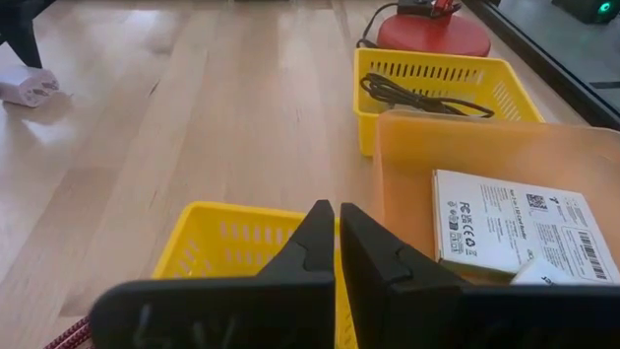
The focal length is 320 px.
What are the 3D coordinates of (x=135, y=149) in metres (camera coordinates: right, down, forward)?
(-0.165, -0.024, 0.301)

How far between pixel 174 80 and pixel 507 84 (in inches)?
14.16

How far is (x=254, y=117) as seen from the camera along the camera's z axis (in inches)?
13.26

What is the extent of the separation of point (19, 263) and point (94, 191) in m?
0.069

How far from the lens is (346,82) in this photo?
388mm

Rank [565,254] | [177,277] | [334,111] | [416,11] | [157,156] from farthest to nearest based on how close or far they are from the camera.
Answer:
[416,11]
[334,111]
[157,156]
[565,254]
[177,277]

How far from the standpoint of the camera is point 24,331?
0.192 metres

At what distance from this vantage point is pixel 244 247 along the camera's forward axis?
0.677 feet

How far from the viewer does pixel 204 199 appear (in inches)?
10.36

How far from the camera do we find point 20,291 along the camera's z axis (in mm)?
208

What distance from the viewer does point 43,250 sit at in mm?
228

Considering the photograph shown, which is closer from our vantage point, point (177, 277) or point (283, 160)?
point (177, 277)

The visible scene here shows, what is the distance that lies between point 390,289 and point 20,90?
16.64 inches

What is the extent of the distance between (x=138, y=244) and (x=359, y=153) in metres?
0.201

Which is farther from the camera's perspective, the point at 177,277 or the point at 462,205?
the point at 462,205

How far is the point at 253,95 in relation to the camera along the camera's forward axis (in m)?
0.364

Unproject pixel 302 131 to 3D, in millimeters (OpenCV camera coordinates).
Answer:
(-8, -43, 324)

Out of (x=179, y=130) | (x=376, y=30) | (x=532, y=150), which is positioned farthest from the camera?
(x=376, y=30)

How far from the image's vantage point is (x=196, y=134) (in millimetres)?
316

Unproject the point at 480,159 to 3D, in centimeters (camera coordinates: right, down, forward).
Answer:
(14.4, -1.3, 26.9)

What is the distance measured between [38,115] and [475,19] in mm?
623

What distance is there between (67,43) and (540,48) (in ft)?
2.114

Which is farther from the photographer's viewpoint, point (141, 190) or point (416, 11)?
point (416, 11)
